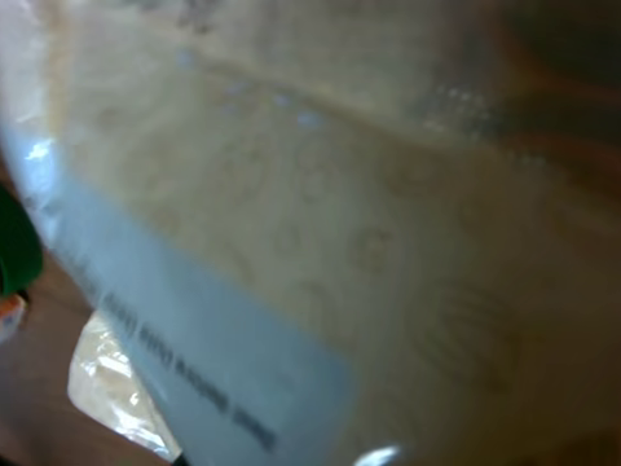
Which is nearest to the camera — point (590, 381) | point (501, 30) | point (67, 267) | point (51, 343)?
point (501, 30)

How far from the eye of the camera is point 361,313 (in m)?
0.133

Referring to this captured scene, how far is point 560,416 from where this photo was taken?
11.9 centimetres

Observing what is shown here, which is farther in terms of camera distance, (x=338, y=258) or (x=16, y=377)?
(x=16, y=377)

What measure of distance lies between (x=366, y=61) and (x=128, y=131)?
9.8cm

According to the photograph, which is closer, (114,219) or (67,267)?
(114,219)

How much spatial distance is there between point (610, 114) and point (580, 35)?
0.058 ft

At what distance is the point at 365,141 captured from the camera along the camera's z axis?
117 mm

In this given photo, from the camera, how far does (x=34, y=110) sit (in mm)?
176

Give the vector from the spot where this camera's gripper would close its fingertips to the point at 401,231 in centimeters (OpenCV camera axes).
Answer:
(3.0, -3.5, 2.7)

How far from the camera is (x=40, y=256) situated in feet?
0.731

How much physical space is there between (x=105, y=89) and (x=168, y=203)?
0.159 feet

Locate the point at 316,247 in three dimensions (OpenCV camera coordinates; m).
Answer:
(0.002, 0.005, 0.135)

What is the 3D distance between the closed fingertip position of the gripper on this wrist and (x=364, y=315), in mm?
44

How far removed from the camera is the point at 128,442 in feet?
0.914

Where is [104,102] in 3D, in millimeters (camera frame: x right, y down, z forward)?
(-79, -50, 157)

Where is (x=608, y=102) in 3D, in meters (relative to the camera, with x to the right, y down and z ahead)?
(0.062, -0.027, 0.090)

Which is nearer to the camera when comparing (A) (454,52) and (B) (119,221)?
(A) (454,52)

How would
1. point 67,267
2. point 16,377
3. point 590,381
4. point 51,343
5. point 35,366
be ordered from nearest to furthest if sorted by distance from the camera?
1. point 590,381
2. point 67,267
3. point 51,343
4. point 35,366
5. point 16,377

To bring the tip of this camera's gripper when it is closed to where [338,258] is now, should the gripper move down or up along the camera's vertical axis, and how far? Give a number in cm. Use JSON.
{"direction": "up", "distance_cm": 2.7}

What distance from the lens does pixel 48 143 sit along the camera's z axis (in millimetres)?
180

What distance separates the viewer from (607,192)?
9.6cm

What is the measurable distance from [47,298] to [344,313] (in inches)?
7.89

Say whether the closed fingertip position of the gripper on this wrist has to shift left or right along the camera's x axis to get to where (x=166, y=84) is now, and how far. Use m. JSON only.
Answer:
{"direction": "left", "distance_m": 0.045}

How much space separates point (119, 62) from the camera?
145 mm

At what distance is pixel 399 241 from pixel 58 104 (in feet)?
0.485

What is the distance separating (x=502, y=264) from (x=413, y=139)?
41 mm
